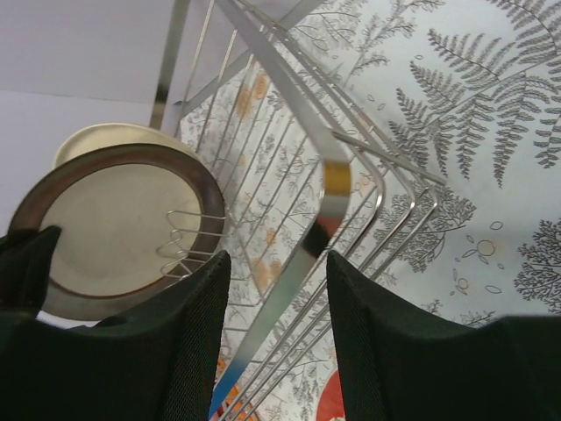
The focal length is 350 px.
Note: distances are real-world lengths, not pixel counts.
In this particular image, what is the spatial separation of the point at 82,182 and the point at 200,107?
0.24 meters

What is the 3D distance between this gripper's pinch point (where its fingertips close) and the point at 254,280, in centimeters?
26.3

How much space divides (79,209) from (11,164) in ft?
0.90

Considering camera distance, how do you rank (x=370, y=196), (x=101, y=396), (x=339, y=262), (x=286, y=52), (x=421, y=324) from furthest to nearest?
(x=286, y=52) → (x=370, y=196) → (x=339, y=262) → (x=421, y=324) → (x=101, y=396)

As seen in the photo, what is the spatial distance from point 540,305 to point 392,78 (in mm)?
160

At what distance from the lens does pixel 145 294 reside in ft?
1.43

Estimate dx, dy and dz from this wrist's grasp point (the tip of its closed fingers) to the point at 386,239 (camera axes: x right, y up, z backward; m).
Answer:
(0.074, 0.001, -0.090)

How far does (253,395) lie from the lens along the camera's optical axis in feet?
1.35

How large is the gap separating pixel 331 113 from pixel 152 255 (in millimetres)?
281

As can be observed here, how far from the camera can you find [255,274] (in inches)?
16.04

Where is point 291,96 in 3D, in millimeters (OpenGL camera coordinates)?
(4, 49, -143)

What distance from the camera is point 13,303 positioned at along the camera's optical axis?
0.973 feet

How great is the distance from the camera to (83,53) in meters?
0.42

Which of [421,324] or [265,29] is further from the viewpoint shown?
[265,29]

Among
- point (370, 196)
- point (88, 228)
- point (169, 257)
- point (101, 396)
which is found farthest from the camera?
point (169, 257)

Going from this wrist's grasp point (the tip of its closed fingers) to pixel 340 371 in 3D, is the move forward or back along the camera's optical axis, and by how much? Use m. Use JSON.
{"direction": "back", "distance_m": 0.036}

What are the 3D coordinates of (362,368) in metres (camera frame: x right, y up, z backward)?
(0.020, -0.037, -0.082)

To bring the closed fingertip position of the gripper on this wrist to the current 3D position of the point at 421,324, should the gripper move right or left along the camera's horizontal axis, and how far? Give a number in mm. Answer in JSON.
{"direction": "right", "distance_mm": 31}

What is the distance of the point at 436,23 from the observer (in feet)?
0.67

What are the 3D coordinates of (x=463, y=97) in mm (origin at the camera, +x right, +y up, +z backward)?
(103, 66, -193)

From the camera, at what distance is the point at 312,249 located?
13.7 centimetres

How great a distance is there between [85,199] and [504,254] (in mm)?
350

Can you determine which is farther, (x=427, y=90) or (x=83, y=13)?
(x=83, y=13)

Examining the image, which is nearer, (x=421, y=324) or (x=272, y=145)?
(x=421, y=324)

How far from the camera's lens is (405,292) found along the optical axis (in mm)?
234

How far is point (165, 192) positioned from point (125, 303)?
153 millimetres

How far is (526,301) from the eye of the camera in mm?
173
